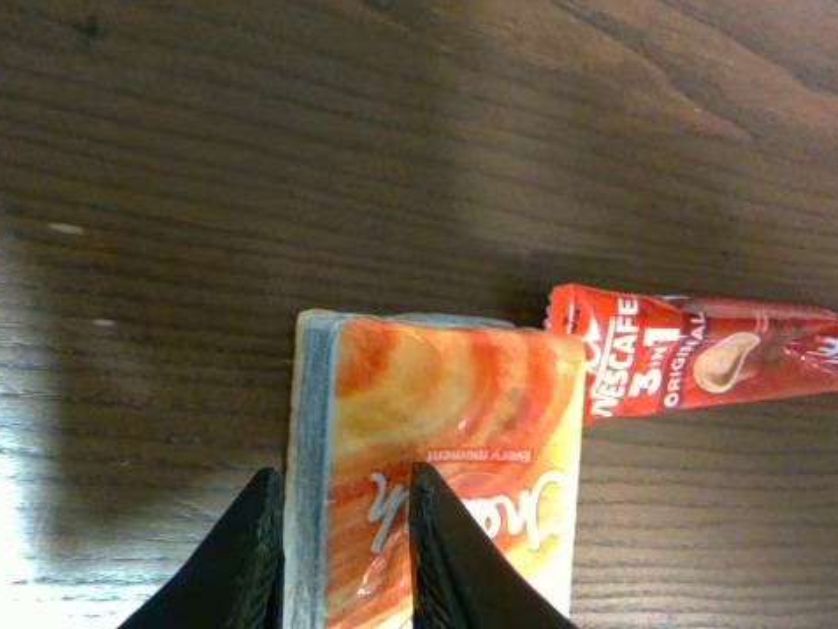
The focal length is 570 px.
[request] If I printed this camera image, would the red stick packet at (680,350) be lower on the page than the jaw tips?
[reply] No.
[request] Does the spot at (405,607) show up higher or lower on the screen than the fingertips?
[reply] In the picture, the spot at (405,607) appears lower than the fingertips.
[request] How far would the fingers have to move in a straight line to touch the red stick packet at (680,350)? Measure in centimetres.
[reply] The red stick packet at (680,350) is 9.1 centimeters away.
